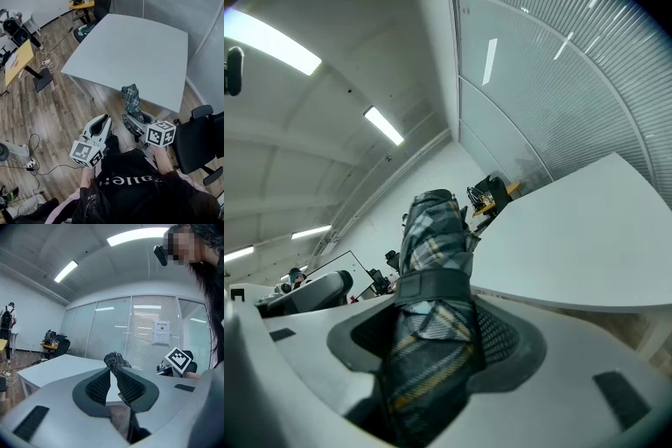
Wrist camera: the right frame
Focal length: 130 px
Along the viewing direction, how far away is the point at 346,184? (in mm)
Approximately 3369 millimeters.
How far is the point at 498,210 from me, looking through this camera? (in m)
Approximately 1.698 meters.
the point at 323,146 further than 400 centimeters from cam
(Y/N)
N.
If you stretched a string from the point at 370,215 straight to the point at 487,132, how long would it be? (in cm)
Approximately 400.6 centimeters.
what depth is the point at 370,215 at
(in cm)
Approximately 396.3 centimeters.
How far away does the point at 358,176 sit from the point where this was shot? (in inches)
Approximately 136.1 inches.
